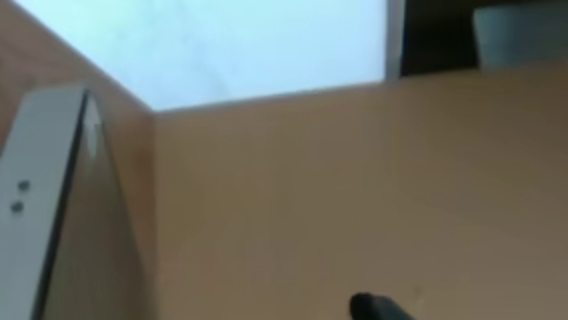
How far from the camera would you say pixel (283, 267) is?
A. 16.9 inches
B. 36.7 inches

B

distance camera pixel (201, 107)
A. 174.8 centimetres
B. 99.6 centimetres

B

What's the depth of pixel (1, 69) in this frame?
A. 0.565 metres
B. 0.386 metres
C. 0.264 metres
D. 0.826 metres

A

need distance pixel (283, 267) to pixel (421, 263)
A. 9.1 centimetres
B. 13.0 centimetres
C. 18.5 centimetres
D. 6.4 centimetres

C

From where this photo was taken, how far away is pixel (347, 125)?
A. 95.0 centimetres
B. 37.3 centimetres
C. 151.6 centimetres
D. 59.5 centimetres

A

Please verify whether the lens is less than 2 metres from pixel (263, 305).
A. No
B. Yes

B

